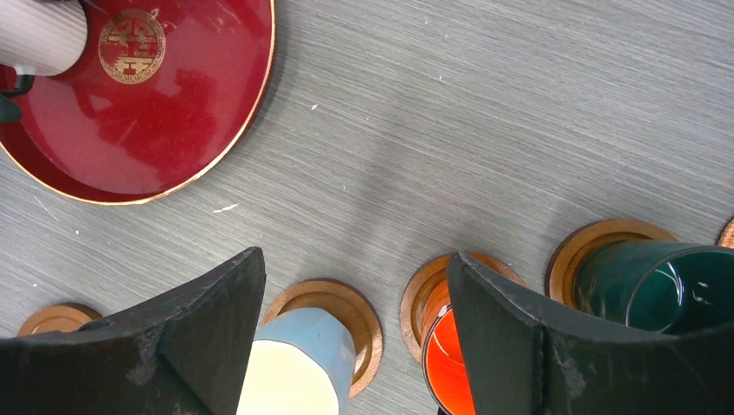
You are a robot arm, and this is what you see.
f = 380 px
Q: depth from camera for the dark teal cup at x=666, y=286
A: 11.0 inches
Q: Determine whether the spot at pixel x=511, y=22 or the orange cup at x=451, y=364 is closer to the camera.
A: The orange cup at x=451, y=364
Q: Distance of the light blue cup at x=304, y=364 from the lens?
A: 8.5 inches
Q: Where along the depth axis is the spot at pixel x=389, y=395, counting from the camera?
A: 13.0 inches
Q: What depth does the camera see the spot at pixel x=245, y=154 at?
A: 13.5 inches
Q: Estimate how far the orange cup at x=451, y=364 lies from the light blue cup at x=304, y=364 in the physical scene.
A: 3.6 inches
Q: How far off is the spot at pixel x=450, y=328 from whoever took this picture?
A: 9.1 inches
